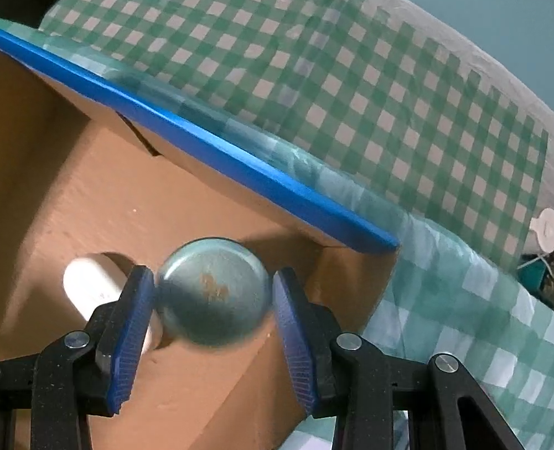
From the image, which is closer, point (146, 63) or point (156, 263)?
point (156, 263)

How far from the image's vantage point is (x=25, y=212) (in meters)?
0.20

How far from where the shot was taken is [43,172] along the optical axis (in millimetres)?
205

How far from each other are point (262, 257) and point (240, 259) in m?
0.12

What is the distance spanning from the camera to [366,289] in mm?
119

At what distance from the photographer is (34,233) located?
0.662ft

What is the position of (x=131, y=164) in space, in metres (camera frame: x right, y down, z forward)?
(-0.097, -0.040, 0.212)

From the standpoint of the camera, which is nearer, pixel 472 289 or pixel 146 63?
pixel 472 289

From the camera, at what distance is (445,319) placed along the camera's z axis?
22.8cm

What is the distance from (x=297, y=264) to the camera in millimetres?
219

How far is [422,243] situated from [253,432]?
6.55 inches

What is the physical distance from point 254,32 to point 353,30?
0.649ft

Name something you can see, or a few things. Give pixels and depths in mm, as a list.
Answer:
- white oval case (88, 284): 179 mm
- greenish translucent round jar (215, 295): 99 mm

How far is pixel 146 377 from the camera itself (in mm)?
204

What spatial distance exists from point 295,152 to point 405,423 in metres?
0.22

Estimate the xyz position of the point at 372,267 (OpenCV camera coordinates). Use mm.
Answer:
(36, 16, 124)

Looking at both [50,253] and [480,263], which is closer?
[50,253]

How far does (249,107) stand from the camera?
1.840ft
